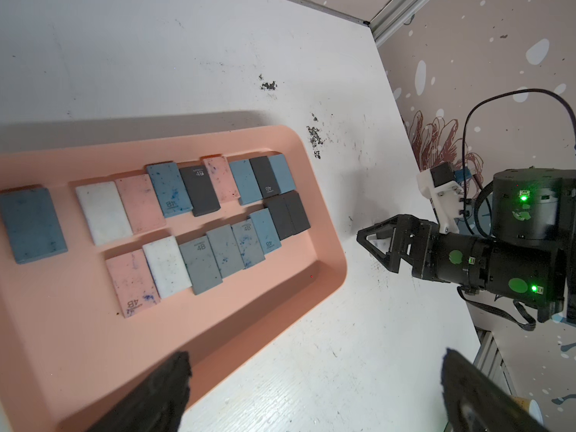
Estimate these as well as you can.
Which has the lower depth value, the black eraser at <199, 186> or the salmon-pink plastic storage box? salmon-pink plastic storage box
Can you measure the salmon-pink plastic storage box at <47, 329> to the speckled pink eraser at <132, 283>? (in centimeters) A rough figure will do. 5
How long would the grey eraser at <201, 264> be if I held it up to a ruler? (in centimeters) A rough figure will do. 4
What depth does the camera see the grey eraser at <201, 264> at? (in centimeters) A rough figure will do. 23
